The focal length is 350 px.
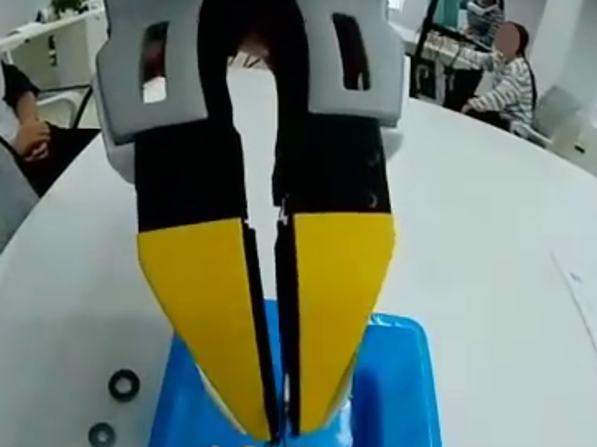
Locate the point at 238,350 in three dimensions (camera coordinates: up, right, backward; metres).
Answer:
(-0.024, -0.011, -0.062)

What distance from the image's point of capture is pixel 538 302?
27.8 cm

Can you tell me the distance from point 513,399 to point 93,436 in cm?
27.7

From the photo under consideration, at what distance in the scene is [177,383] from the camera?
0.129 metres

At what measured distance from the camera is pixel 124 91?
0.070m

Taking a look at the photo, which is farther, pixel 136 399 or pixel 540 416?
pixel 540 416

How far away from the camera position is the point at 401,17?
10.710ft

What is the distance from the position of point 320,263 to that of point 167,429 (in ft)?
0.331

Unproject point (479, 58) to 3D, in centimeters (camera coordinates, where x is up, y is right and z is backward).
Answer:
(100.0, 102.1, -165.9)

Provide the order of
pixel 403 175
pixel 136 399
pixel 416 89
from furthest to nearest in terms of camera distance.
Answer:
1. pixel 416 89
2. pixel 403 175
3. pixel 136 399

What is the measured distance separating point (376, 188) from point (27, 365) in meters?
0.224

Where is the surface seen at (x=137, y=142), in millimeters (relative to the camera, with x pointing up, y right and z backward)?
(19, -33, -68)

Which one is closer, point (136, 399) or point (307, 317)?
point (307, 317)

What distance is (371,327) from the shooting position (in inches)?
6.60

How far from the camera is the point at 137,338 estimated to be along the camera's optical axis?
189mm

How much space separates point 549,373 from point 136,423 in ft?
1.016

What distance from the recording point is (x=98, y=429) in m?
0.140

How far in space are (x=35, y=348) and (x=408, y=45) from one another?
6.894 feet

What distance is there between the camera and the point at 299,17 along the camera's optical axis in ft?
0.262

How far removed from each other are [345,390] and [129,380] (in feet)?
0.509

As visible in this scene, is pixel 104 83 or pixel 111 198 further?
pixel 111 198

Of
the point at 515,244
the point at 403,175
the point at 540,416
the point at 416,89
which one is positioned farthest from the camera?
the point at 416,89

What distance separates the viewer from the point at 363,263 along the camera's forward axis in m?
0.068
